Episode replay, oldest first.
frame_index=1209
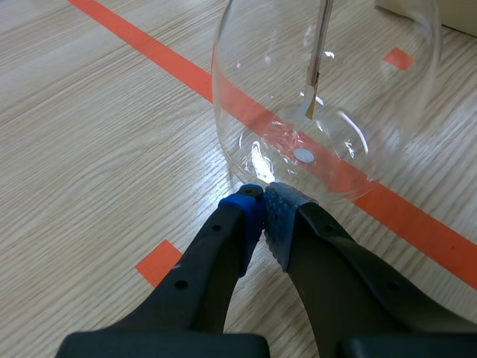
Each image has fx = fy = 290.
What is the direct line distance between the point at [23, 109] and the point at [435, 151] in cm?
roughly 28.4 centimetres
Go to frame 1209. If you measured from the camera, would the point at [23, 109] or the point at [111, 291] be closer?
the point at [111, 291]
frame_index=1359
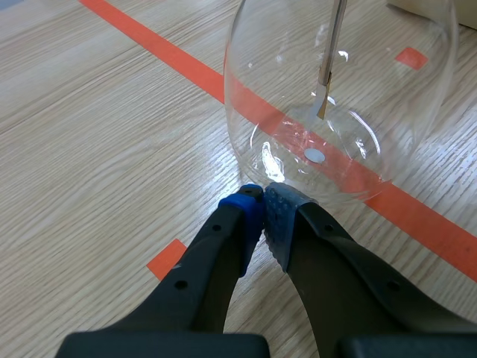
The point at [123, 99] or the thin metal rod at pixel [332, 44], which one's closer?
the thin metal rod at pixel [332, 44]
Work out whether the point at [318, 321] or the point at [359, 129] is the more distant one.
the point at [359, 129]
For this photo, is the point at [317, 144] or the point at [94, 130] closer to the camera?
the point at [317, 144]
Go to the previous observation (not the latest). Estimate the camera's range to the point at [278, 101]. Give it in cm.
roughly 19.6 centimetres
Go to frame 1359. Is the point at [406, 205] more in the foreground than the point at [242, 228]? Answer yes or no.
no
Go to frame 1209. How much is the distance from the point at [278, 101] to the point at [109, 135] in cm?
roughly 11.6 centimetres
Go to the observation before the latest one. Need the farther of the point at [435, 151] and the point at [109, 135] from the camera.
the point at [109, 135]
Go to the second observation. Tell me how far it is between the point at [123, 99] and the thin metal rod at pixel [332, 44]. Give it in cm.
roughly 16.1 centimetres
